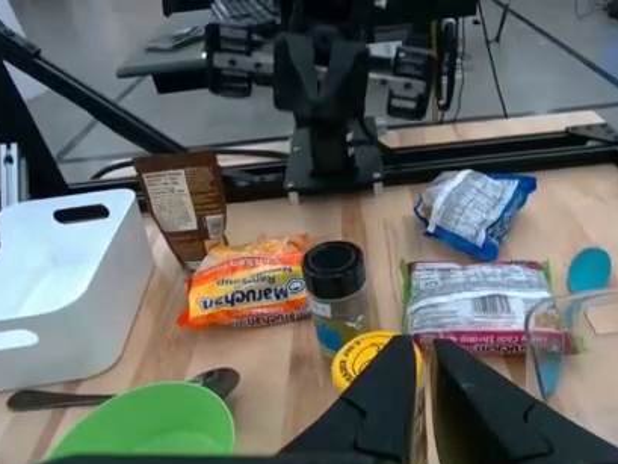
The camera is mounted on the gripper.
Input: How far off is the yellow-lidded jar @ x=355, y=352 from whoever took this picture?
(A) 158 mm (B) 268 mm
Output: B
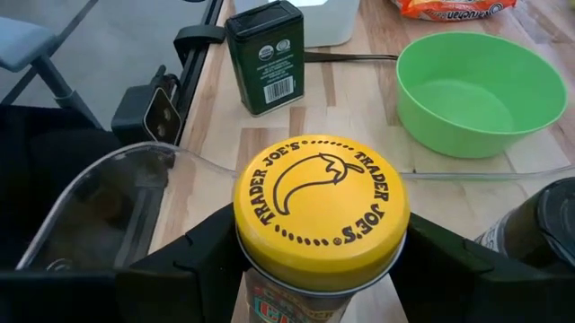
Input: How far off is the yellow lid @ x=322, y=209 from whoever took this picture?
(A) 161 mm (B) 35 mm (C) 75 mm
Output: C
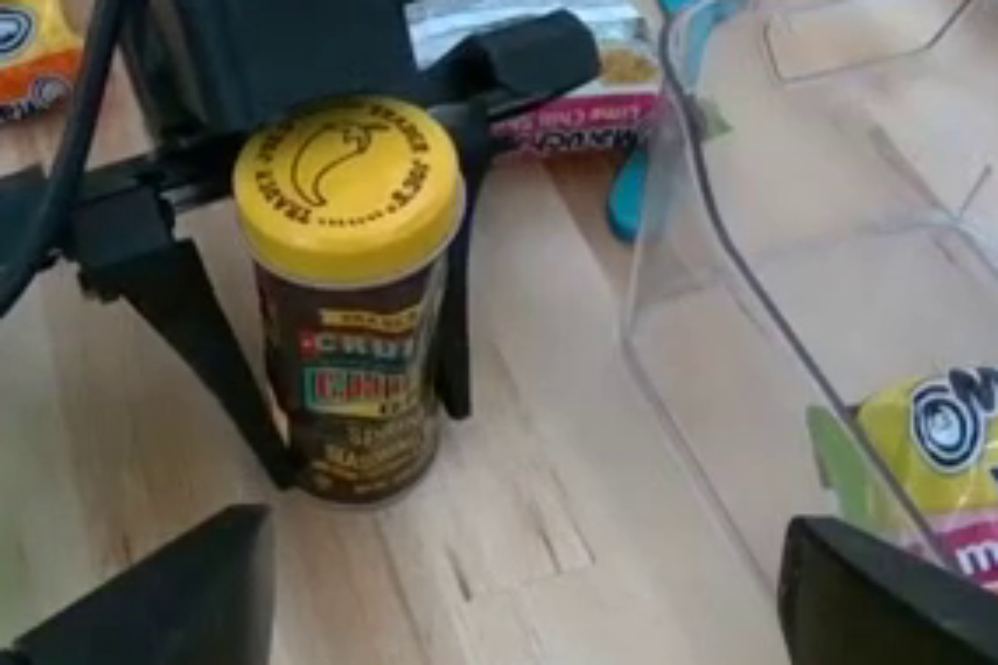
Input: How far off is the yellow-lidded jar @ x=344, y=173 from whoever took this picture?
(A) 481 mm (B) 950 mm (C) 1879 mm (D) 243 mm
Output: D
